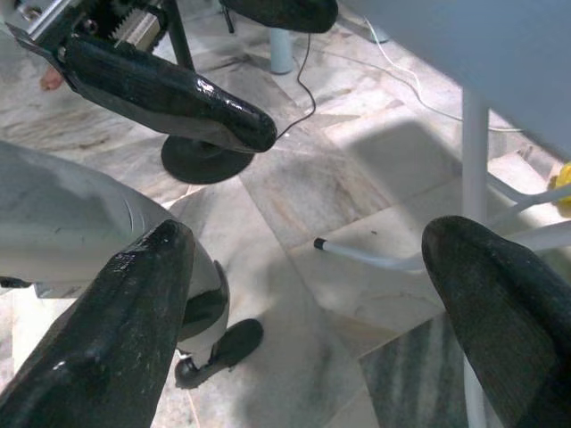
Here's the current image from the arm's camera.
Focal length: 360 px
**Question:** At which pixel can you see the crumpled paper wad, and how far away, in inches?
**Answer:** I'd need a view that shows the crumpled paper wad, and this one doesn't.

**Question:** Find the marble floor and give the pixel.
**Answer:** (295, 205)

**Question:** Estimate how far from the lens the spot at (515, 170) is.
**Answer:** Looks like 38.3 in.

